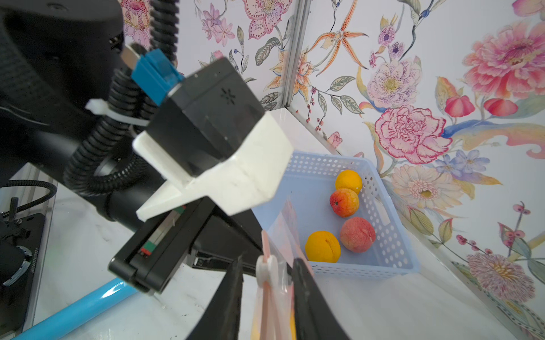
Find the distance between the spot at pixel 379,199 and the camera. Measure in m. 0.438
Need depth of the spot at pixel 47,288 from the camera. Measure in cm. 32.0
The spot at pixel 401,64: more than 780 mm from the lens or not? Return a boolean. false
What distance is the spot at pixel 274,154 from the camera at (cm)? 7.1
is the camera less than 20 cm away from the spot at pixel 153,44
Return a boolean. true
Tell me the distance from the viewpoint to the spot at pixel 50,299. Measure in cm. 31.1
